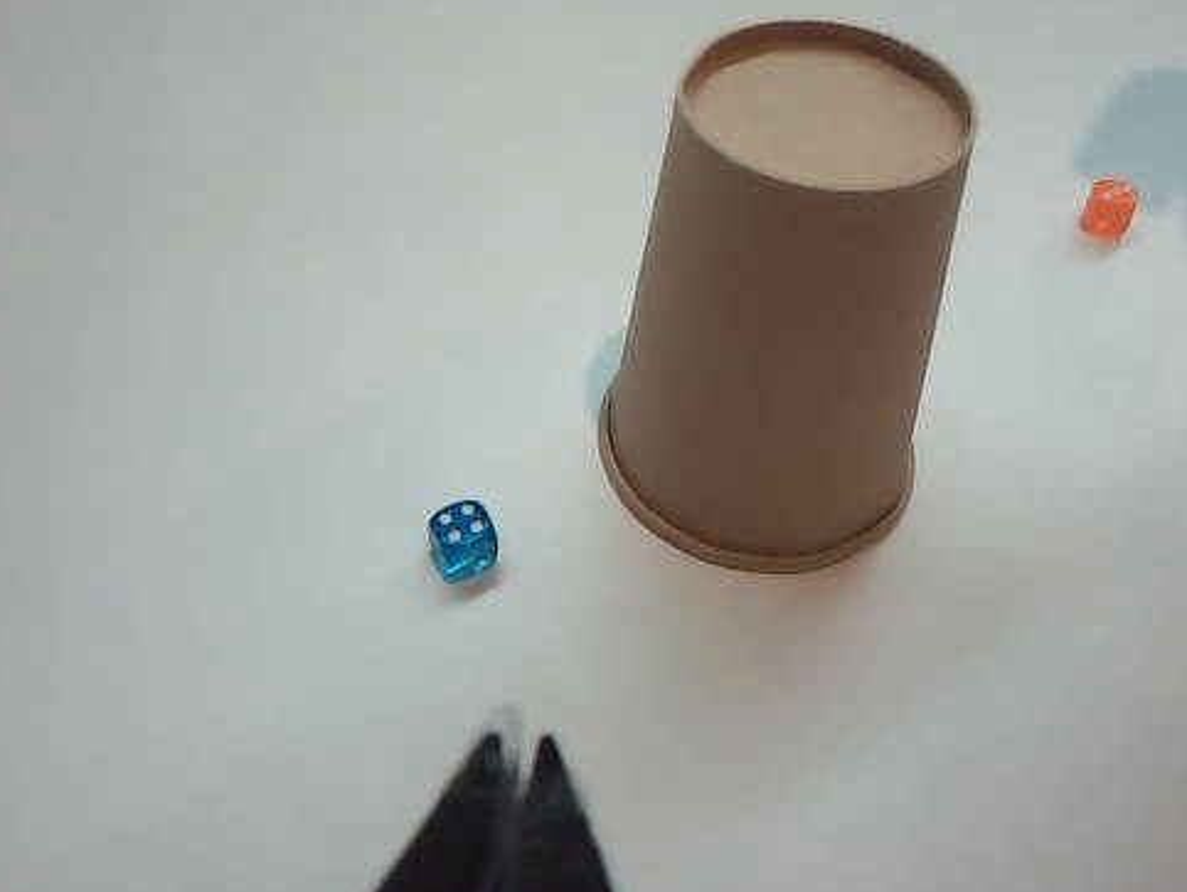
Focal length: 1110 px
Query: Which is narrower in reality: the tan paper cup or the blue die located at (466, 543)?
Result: The blue die.
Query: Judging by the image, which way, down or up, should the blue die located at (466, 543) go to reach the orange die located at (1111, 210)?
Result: Up.
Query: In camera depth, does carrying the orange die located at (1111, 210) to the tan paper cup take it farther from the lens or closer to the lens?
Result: Closer.
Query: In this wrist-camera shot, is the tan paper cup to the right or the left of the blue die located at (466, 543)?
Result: Right.
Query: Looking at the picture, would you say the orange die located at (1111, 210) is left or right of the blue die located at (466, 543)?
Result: Right.
